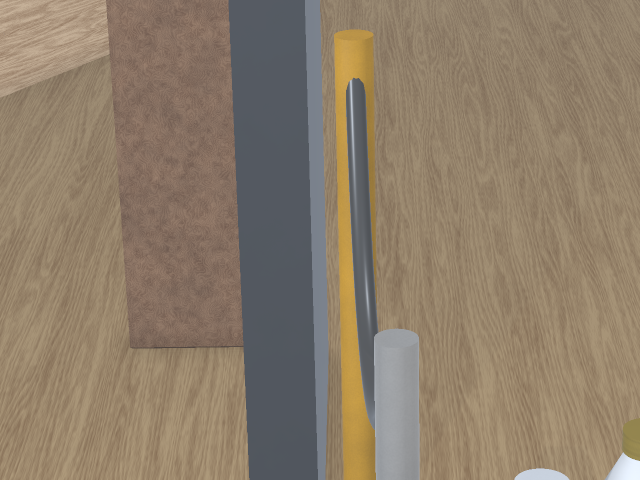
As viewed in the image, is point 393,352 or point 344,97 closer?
point 393,352

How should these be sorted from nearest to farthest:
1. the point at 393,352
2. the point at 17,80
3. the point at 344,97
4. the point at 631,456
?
the point at 393,352 < the point at 344,97 < the point at 631,456 < the point at 17,80

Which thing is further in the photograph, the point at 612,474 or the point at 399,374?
the point at 612,474

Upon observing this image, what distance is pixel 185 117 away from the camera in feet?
9.596

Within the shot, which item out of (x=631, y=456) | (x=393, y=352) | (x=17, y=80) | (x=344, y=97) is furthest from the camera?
(x=17, y=80)

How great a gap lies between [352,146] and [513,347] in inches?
86.89

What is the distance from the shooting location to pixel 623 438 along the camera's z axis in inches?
42.15

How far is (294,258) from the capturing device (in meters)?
2.142

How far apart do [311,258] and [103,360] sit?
38.81 inches

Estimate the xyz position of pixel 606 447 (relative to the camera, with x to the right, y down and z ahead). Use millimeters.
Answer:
(425, 308, 2734)

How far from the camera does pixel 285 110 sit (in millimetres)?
2073

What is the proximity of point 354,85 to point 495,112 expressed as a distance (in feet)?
10.945

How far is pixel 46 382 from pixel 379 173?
1093 mm

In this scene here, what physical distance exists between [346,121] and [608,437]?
6.415 feet

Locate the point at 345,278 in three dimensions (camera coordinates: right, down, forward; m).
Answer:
(0.013, 0.019, 0.922)

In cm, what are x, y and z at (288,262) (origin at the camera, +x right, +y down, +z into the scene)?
(-3.7, 2.6, 214.4)

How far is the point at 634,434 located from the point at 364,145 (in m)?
0.291

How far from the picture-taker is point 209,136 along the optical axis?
293.6 cm

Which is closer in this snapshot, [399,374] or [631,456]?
[399,374]

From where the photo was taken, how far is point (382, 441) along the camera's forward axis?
674mm

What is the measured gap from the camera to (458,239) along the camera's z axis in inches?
137.56

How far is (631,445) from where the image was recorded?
1063 millimetres

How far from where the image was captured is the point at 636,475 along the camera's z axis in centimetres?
106.6
